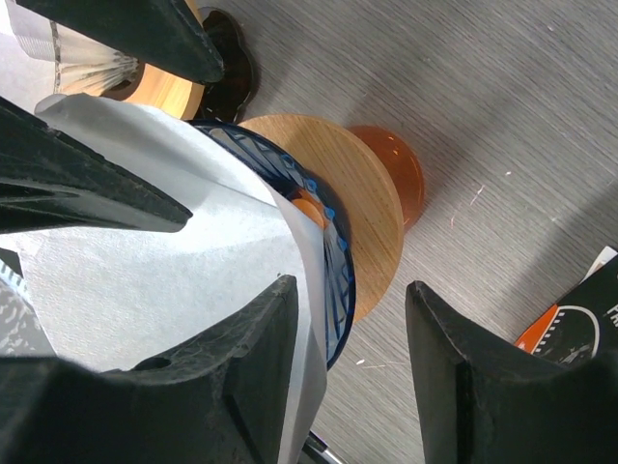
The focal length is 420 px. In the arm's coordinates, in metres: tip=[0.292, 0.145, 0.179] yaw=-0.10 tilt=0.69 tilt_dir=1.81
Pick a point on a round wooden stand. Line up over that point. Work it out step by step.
Round wooden stand: at (342, 157)
Going straight down, the gripper lands at: (350, 287)
Gap right in the picture ≈ -0.010 m
Gap up in the picture ≈ 0.044 m
Picture right, in the arm's axes = (cos(yaw), sin(yaw)) = (cos(-0.10), sin(-0.10)) = (0.995, -0.100)
Picture up, in the arm's axes = (-sin(yaw), cos(yaw)) = (0.100, 0.995)
Move = gap right × picture right + gap up × picture up = -0.010 × (0.995, -0.100) + 0.044 × (0.100, 0.995) = (-0.006, 0.045) m
Goal = tip + move = (0.292, 0.145) + (-0.006, 0.045) = (0.286, 0.190) m
Length of the move = √((-0.006)² + 0.045²) = 0.045 m
Lined up before the move (within 0.02 m)? 0.045 ≥ 0.02, so no
